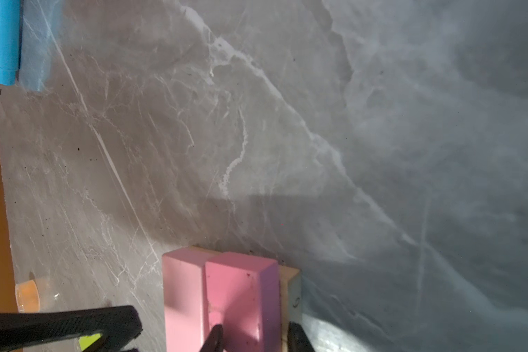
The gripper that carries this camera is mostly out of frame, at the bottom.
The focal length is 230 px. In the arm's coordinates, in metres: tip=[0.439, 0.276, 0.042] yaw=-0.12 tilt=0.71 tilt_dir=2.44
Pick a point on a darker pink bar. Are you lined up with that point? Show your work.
Darker pink bar: at (241, 289)
Spot straight below the gripper: (254, 336)
Offset right in the picture ≈ -0.003 m
Offset up in the picture ≈ 0.020 m
Picture right, in the arm's axes = (cos(yaw), sin(yaw)) = (cos(-0.12), sin(-0.12)) = (0.993, -0.120)
Picture up, in the arm's axes = (-sin(yaw), cos(yaw)) = (0.120, 0.993)
Move = offset right × picture right + offset up × picture up = -0.003 × (0.993, -0.120) + 0.020 × (0.120, 0.993) = (-0.001, 0.020) m
Goal = tip + move = (0.439, 0.276) + (-0.001, 0.020) = (0.438, 0.296) m
Length of the move = √((-0.001)² + 0.020²) = 0.02002 m
Lined up (within 0.02 m)? 0.02002 ≥ 0.02, so no
